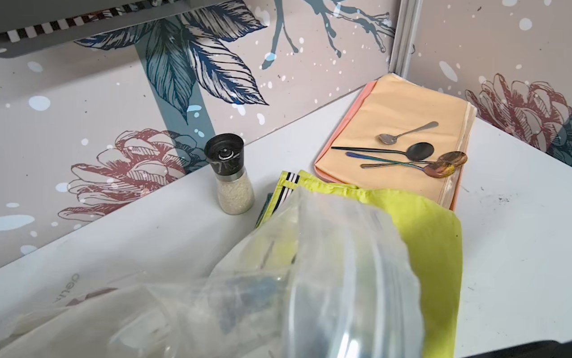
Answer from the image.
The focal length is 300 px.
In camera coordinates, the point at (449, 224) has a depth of 414 mm.
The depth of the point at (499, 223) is 506 mm.
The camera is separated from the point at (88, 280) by 495 mm.
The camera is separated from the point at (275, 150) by 665 mm.
